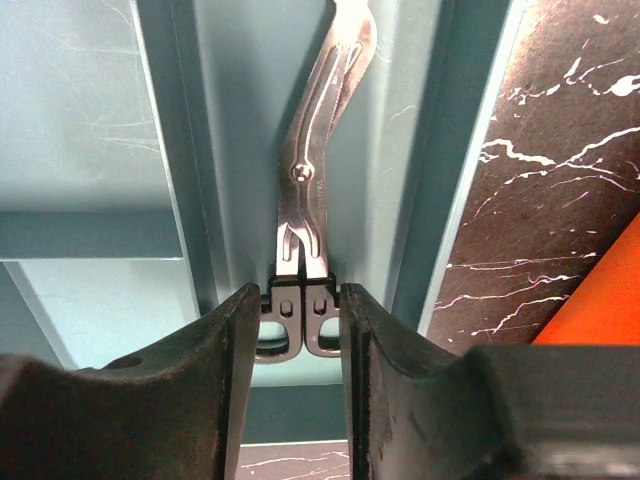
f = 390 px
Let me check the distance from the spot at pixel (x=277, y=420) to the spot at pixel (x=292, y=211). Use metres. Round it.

0.11 m

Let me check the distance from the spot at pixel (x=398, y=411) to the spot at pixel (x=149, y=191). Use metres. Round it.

0.10 m

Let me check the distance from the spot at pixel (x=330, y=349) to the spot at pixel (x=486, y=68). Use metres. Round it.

0.12 m

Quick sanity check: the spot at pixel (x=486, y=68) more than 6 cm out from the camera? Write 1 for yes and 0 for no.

1

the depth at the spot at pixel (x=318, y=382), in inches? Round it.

8 in

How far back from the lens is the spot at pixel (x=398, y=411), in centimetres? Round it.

6 cm

